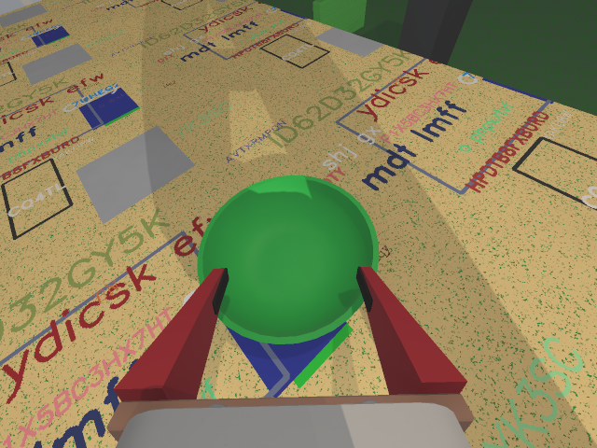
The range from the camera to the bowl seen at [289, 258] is 15.8 cm.
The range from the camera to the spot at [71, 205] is 20.8 cm.
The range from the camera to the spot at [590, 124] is 19.5 cm.
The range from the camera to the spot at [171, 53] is 33.8 cm.
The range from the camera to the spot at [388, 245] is 15.9 cm.
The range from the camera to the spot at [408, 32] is 112.5 cm.
